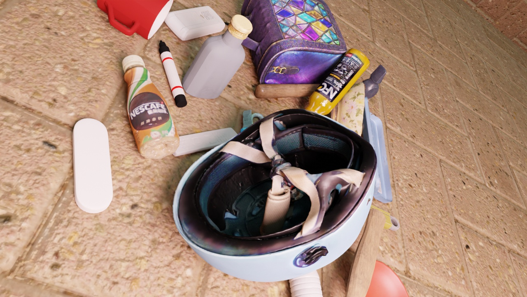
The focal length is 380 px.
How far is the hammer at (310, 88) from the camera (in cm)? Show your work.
Edges: (254, 95), (385, 75)
Real size across the view ≈ 28.7 cm
Size in the image = √((385 − 254)² + (95 − 75)²) = 133 px
Depth = focal length × real size / size in the image = 380 × 28.7 / 133 = 82.0 cm
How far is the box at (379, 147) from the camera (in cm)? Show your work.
Edges: (367, 99), (382, 202)
Real size across the view ≈ 22.0 cm
Size in the image = √((382 − 367)² + (202 − 99)²) = 104 px
Depth = focal length × real size / size in the image = 380 × 22.0 / 104 = 80.4 cm
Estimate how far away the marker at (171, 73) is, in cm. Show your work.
Edges: (159, 40), (183, 107)
Real size across the view ≈ 12.2 cm
Size in the image = √((183 − 159)² + (107 − 40)²) = 71 px
Depth = focal length × real size / size in the image = 380 × 12.2 / 71 = 65.3 cm
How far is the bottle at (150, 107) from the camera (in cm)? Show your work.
Edges: (125, 56), (164, 157)
Real size across the view ≈ 16.0 cm
Size in the image = √((164 − 125)² + (157 − 56)²) = 108 px
Depth = focal length × real size / size in the image = 380 × 16.0 / 108 = 56.3 cm
